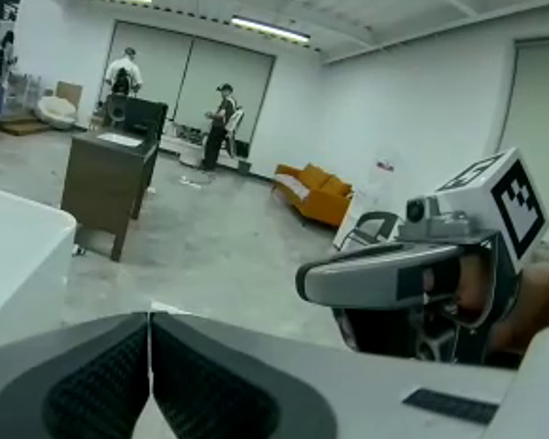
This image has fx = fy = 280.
What's the depth of the spot at pixel column 396, row 135 in this frame (feet)? 11.9
What's the depth of the spot at pixel column 159, row 173 in this frame (feet)? 13.0
What's the depth of the spot at pixel column 254, row 67 in this frame (feet)? 16.0
What's the depth of the spot at pixel column 347, row 199 in this frame (feet)? 13.2
What's the depth of the spot at pixel column 156, row 171 in this frame (feet)? 13.0
What's the depth of the spot at pixel column 328, row 243 in this frame (feet)? 12.4
how far away is the spot at pixel column 343, row 180 from the camera in this shot
Give it in feet. 14.7
